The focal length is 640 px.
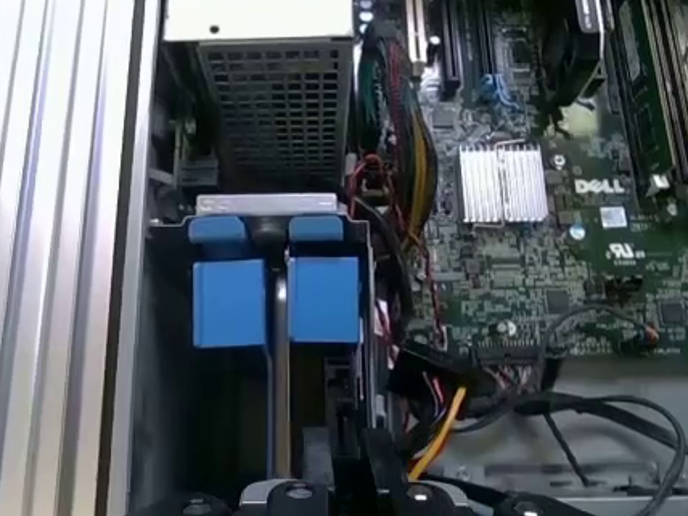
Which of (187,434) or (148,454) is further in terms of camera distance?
(187,434)

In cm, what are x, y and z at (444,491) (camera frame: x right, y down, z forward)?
(1.9, 4.5, 12.3)

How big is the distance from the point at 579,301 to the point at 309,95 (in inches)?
7.36

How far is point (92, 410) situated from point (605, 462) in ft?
0.892

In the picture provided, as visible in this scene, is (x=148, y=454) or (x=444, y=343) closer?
(x=148, y=454)

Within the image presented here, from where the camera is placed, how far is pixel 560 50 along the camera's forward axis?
1.094 feet

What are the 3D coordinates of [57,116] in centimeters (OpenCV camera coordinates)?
(-18.1, -8.9, 38.9)

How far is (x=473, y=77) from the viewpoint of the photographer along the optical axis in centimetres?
37.7

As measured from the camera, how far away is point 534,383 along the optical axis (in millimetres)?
320

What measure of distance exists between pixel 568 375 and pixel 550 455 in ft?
0.139

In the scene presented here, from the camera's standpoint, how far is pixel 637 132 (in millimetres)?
360

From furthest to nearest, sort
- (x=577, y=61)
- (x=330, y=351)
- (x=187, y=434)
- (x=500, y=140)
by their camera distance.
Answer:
1. (x=500, y=140)
2. (x=577, y=61)
3. (x=187, y=434)
4. (x=330, y=351)

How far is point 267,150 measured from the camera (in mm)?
284

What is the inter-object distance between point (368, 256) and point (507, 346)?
15.5cm

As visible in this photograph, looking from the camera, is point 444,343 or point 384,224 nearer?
point 384,224

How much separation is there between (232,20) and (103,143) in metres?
0.207

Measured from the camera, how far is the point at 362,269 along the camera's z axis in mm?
203

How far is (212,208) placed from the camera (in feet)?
0.657

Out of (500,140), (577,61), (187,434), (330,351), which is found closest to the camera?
(330,351)

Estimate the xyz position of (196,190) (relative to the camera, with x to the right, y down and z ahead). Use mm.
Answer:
(-52, -24, 220)

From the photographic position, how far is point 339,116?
0.854ft

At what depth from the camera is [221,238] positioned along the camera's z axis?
0.194 meters

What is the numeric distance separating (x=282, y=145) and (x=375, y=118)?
0.256 ft
